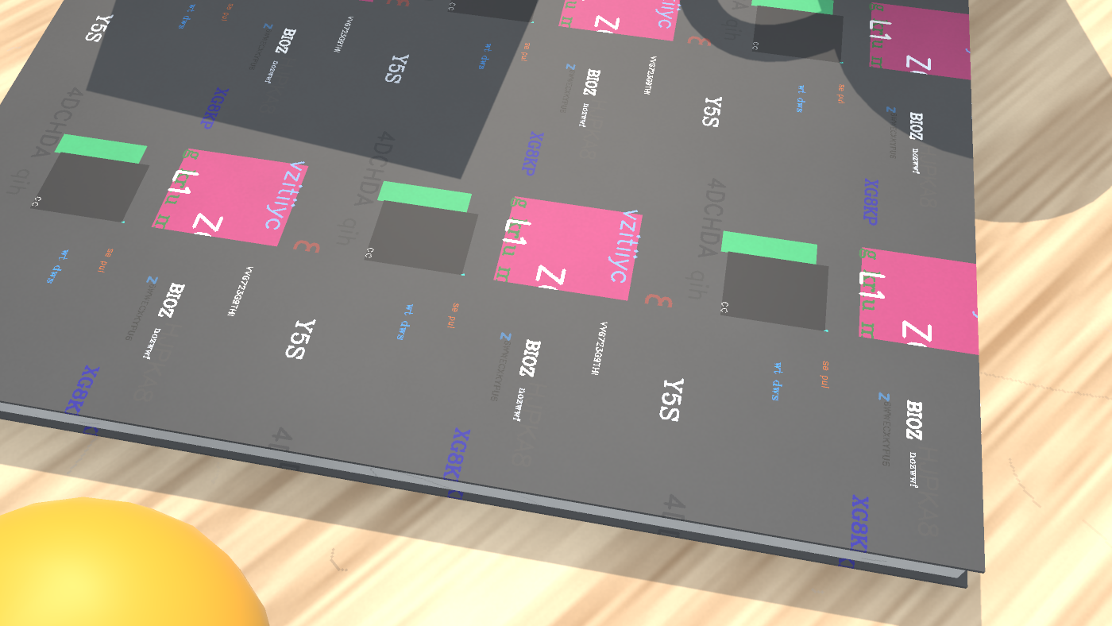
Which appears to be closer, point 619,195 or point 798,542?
point 798,542

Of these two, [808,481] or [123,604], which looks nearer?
[123,604]

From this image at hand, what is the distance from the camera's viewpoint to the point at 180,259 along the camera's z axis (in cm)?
23.6

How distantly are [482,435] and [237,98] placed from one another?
112mm

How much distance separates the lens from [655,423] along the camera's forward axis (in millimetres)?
215

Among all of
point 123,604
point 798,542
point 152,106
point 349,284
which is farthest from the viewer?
point 152,106

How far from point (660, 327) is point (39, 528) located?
0.412 ft

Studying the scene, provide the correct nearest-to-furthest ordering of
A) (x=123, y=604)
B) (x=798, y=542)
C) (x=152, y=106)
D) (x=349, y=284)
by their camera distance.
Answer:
1. (x=123, y=604)
2. (x=798, y=542)
3. (x=349, y=284)
4. (x=152, y=106)

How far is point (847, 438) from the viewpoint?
0.21 m

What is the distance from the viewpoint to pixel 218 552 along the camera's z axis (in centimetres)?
17.3

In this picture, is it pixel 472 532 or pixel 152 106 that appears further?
pixel 152 106

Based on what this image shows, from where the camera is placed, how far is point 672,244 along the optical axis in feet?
0.78

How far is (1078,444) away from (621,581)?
0.339ft

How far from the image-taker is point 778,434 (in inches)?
8.41

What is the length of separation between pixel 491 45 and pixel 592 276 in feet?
0.25

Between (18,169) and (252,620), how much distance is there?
14.1 cm

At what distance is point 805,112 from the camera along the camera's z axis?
10.18 inches

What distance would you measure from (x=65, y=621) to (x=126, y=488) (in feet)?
0.25

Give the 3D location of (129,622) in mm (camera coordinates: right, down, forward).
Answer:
(-61, 44, 149)

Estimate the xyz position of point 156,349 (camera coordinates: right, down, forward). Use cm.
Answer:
(-8.6, 0.8, 22.4)

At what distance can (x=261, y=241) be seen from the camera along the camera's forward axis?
23.9 centimetres

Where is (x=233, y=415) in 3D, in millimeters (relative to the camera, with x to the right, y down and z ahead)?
(-67, 21, 216)

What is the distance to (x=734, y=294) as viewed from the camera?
23.1cm
